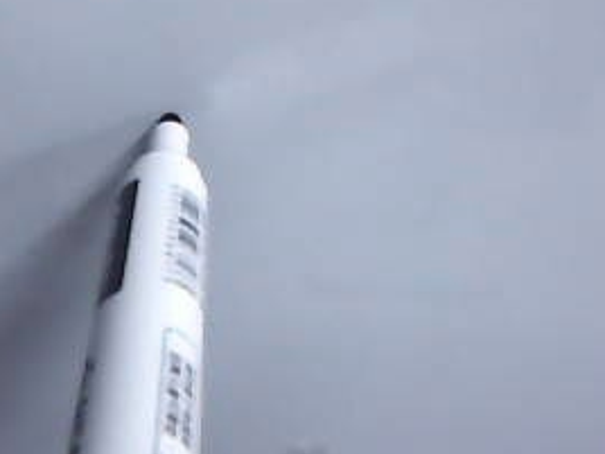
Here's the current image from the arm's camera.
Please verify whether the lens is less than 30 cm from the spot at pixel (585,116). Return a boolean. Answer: true
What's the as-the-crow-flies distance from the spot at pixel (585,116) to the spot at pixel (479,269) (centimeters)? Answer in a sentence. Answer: The real-world distance between the spot at pixel (585,116) and the spot at pixel (479,269) is approximately 3.5 cm.
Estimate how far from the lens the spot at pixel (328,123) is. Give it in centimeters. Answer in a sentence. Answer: The estimated depth of the spot at pixel (328,123) from the camera is 18.8 cm.
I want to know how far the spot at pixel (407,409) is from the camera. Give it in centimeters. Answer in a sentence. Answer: In camera coordinates, the spot at pixel (407,409) has a depth of 20.7 cm.
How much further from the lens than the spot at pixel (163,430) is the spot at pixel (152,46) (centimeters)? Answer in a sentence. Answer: How much farther the spot at pixel (152,46) is than the spot at pixel (163,430) from the camera: 7.1 cm.
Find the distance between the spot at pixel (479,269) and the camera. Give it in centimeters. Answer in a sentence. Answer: The camera sees the spot at pixel (479,269) at a depth of 19.3 cm.
